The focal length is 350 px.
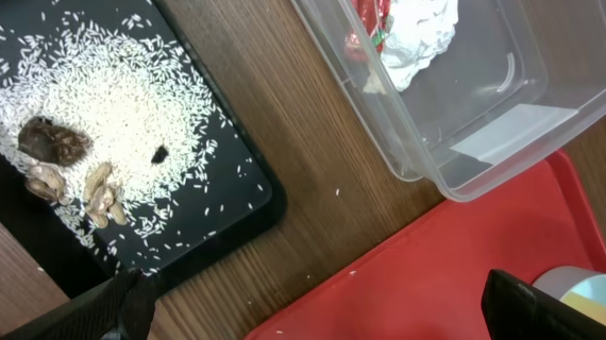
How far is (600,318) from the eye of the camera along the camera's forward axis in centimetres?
31.5

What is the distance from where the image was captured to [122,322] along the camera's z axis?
85 millimetres

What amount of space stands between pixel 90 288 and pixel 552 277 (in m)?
0.472

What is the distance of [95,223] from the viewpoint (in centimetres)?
30.3

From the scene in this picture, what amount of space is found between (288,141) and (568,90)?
0.252m

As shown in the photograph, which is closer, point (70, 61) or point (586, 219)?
point (70, 61)

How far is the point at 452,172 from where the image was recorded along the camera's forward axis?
0.266 meters

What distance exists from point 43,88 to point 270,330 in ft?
0.959

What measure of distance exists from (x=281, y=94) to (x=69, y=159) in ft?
0.596

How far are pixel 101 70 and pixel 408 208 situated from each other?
302mm

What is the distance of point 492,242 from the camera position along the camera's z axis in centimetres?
36.9

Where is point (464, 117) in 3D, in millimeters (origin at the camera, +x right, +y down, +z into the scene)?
(160, -52, 334)

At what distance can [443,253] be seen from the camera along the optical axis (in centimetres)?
36.2

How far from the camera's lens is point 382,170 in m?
0.335

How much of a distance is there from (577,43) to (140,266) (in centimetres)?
42.1

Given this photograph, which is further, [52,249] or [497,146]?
[52,249]

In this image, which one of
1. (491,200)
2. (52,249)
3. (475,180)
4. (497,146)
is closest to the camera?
(475,180)

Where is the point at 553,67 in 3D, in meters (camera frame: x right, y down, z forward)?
(0.237, -0.097, 0.311)

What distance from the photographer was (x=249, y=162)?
1.025 ft

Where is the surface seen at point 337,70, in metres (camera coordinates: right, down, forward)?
(0.031, -0.090, 0.310)

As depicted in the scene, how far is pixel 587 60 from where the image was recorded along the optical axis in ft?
0.876

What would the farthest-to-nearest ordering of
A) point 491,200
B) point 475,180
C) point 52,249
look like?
point 491,200, point 52,249, point 475,180

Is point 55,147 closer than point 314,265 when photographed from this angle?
Yes
